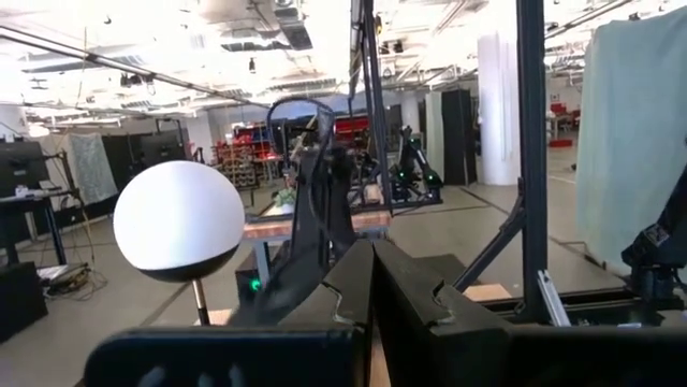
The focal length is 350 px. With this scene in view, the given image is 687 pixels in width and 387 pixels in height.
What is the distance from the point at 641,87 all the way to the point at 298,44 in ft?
12.31

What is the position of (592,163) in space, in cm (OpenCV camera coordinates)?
(193.1, -25.9, 270.3)

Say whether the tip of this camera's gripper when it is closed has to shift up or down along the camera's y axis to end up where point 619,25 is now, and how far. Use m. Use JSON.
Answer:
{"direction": "up", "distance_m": 1.189}

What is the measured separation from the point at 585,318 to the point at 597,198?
2493 mm

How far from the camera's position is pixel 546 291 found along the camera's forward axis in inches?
26.62

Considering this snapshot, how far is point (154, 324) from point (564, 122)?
554.7 centimetres

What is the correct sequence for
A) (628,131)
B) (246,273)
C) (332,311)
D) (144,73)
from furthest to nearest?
(144,73) → (628,131) → (246,273) → (332,311)

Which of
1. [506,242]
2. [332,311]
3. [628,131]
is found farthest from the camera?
[628,131]

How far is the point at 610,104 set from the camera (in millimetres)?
2438

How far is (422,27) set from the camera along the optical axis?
15.978 feet

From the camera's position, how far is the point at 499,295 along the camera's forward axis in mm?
807

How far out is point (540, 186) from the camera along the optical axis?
65.2 cm

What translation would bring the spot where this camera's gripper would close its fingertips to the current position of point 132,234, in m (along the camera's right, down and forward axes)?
(-0.330, 0.038, 0.408)

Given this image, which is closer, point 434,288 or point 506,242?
point 434,288

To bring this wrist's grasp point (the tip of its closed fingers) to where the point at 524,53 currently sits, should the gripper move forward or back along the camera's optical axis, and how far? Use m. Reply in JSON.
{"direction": "forward", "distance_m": 0.495}

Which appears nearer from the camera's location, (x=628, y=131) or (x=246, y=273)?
(x=246, y=273)

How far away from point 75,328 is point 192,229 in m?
3.09

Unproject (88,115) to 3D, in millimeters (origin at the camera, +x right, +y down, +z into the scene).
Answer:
(-3675, -1160, 4914)

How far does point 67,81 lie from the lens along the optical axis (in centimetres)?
474.4

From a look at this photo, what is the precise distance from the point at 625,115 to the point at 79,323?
14.614ft

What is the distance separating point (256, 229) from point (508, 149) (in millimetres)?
4105

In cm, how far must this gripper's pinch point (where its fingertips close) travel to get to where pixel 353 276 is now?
3.3

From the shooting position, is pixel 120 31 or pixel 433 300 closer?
pixel 433 300

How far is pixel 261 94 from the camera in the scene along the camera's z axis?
517.6 centimetres

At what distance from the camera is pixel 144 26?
4288 mm

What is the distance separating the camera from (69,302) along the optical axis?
3231mm

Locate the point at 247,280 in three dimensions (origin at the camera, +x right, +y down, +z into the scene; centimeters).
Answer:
(-61.3, 51.6, 216.1)
